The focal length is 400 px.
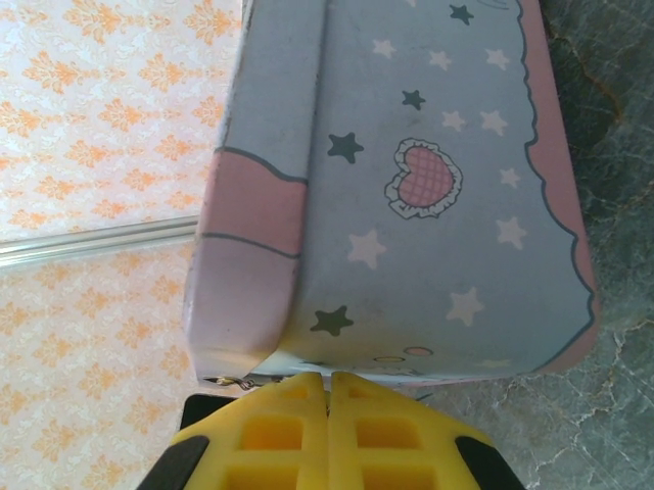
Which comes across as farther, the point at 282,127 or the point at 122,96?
the point at 122,96

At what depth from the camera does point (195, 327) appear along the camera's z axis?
0.215 ft

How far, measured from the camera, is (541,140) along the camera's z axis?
0.298 ft

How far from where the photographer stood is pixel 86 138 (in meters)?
0.572

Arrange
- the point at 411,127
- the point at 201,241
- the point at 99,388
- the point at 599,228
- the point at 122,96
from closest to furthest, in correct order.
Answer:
the point at 201,241
the point at 411,127
the point at 599,228
the point at 122,96
the point at 99,388

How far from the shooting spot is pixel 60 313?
692 millimetres

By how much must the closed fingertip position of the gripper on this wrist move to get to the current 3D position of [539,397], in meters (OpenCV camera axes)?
(0.077, 0.023, 0.054)

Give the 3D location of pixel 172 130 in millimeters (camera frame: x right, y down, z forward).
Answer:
(-243, -170, 607)

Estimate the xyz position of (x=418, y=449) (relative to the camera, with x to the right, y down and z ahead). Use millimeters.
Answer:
(14, 33, 63)

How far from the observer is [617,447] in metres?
0.121

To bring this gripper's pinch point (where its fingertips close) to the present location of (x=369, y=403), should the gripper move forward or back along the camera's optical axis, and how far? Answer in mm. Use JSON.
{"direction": "back", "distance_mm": 18}

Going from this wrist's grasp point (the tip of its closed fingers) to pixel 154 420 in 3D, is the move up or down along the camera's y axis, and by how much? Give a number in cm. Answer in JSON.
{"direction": "down", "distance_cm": 25.4}

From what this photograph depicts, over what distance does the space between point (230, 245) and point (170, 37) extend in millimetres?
518

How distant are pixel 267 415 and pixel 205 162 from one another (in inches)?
26.47

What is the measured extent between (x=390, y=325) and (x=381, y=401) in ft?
0.050

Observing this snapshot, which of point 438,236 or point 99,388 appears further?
point 99,388

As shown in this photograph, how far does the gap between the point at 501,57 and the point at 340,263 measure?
69mm

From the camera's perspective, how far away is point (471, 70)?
0.308 ft

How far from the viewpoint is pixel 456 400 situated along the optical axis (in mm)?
197

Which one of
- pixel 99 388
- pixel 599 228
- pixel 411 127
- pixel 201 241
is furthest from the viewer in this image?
pixel 99 388

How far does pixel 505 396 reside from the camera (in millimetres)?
163

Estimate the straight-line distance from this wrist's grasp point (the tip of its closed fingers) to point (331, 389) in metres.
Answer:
0.013

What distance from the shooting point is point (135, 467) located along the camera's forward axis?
605 millimetres

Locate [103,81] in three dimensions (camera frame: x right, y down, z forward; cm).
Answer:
(-29.1, -20.5, 50.5)

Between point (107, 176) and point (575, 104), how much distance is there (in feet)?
2.269

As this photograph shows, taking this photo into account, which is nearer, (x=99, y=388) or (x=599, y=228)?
(x=599, y=228)

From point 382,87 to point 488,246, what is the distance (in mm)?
41
